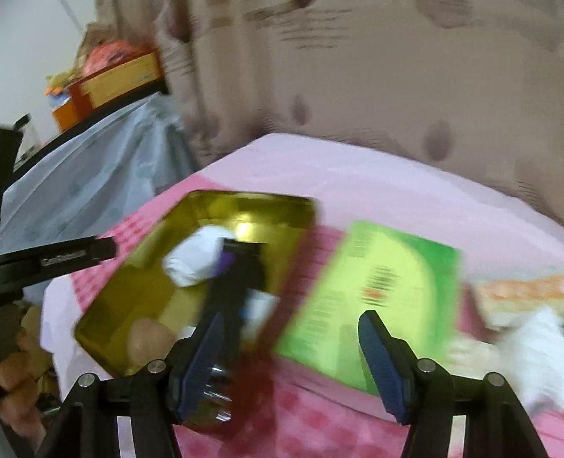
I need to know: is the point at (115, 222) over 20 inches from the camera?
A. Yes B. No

A.

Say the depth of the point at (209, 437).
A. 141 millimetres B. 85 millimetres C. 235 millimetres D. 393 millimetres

A.

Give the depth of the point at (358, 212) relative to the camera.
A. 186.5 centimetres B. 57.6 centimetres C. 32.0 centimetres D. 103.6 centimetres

C.

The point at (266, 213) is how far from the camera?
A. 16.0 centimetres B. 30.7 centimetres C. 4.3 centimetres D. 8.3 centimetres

B.

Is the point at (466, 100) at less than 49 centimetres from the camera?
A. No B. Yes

B.

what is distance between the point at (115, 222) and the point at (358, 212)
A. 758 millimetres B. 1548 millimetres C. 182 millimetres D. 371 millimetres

A.

